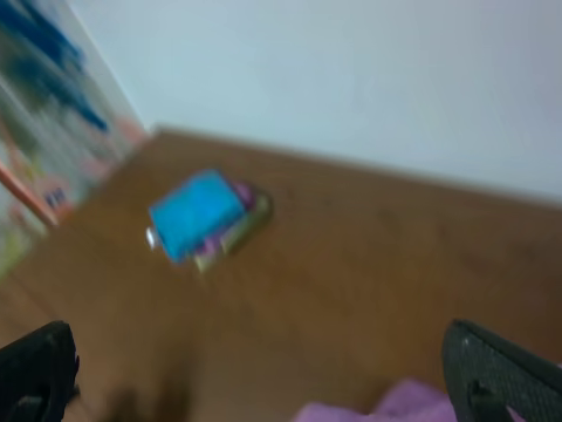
How far away from the viewer does the spot at pixel (439, 46) sit? Answer in a sentence.
The distance from the camera to the spot at pixel (439, 46) is 0.535 meters.
Camera-to-spot at pixel (137, 354) range? Answer in a sentence.
Along the camera's viewing axis, the spot at pixel (137, 354) is 0.594 meters out.
From this vantage point, how far off is the spot at pixel (306, 400)? Answer in a sentence.
The camera is separated from the spot at pixel (306, 400) by 0.487 meters.
How far off is the spot at pixel (353, 209) from whoever took this picture? Answer in a sentence.
From the viewpoint of this photo, the spot at pixel (353, 209) is 0.681 meters away.
